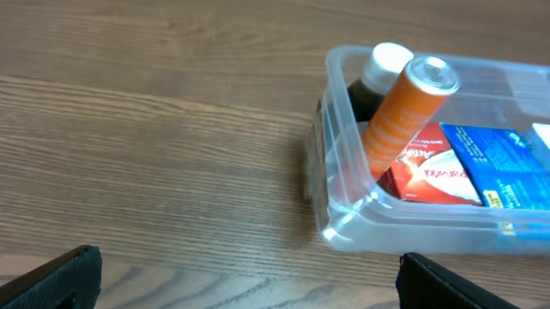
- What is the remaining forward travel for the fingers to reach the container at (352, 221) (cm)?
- 9 centimeters
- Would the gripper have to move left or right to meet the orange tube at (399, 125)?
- Right
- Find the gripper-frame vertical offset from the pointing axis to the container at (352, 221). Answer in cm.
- Down by 6 centimeters
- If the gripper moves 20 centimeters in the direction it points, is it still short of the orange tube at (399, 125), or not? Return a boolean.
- False
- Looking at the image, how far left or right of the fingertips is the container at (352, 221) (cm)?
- Right by 7 centimeters
